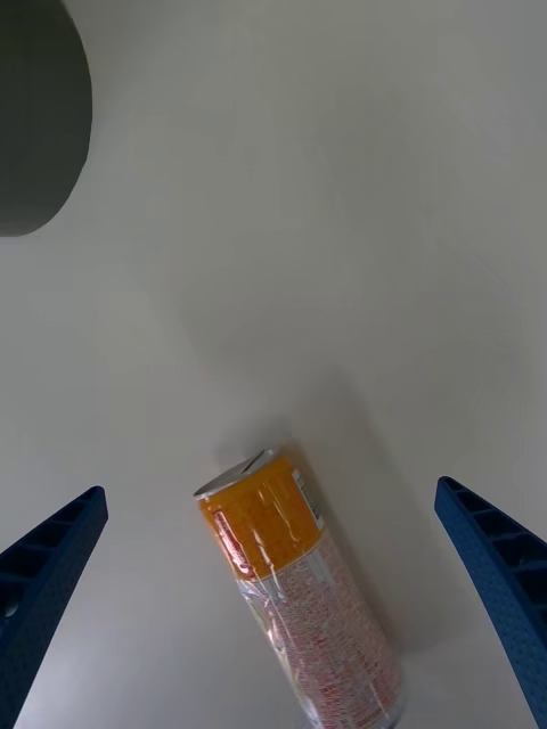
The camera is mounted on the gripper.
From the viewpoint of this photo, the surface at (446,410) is 20.7 cm away.
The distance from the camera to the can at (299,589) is 19.8 cm.
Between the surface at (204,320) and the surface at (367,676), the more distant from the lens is the surface at (204,320).
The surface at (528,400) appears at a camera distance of 19.3 cm.
